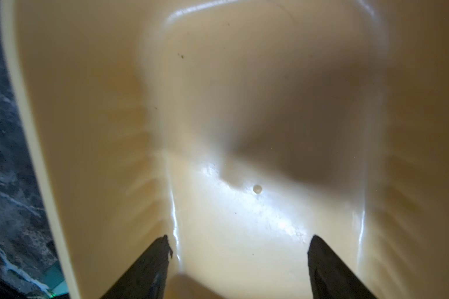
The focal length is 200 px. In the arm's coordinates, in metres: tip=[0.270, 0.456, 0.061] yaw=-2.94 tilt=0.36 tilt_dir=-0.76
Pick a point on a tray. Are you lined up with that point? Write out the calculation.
Tray: pixel (260, 91)
Going straight down, the gripper lands at: (248, 202)
Gap right in the picture ≈ 0.007 m
Gap up in the picture ≈ 0.069 m
Picture right, in the arm's axes = (cos(yaw), sin(yaw)) = (cos(-2.94), sin(-2.94)) = (-0.980, -0.200)
Picture up, in the arm's axes = (-sin(yaw), cos(yaw)) = (0.200, -0.980)
Move = gap right × picture right + gap up × picture up = 0.007 × (-0.980, -0.200) + 0.069 × (0.200, -0.980) = (0.007, -0.069) m
Target = tip + move = (0.270, 0.456) + (0.007, -0.069) = (0.277, 0.387) m
Length of the move = √(0.007² + (-0.069)²) = 0.069 m
Lined up (within 0.02 m)? 0.069 ≥ 0.02, so no
